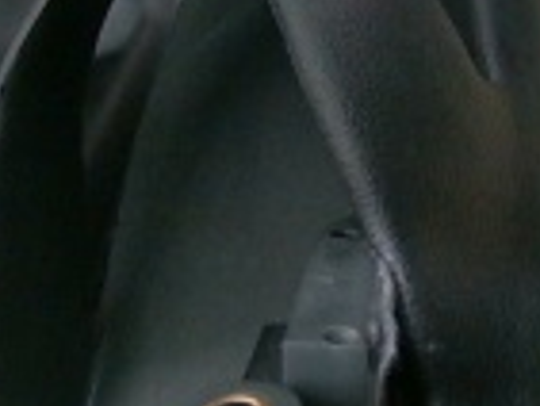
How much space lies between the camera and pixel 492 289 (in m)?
0.087

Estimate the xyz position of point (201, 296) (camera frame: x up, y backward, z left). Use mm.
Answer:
(-19, -177, 13)

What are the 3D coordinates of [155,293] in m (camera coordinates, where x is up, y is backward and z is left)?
(-0.020, -0.187, 0.024)

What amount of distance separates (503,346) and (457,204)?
16 mm

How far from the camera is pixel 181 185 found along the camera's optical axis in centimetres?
19.9

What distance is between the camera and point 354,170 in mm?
88

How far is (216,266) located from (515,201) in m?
0.095

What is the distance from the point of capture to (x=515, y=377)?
84mm

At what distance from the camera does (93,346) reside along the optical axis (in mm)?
191

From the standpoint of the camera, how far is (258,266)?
0.171 m

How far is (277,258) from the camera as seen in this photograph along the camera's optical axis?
168mm

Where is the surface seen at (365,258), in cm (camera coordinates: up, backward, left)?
(-0.6, -8.8, -1.0)

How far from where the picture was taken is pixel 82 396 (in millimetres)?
185

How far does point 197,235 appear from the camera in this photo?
0.187 m

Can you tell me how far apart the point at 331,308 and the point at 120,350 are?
4.58 inches
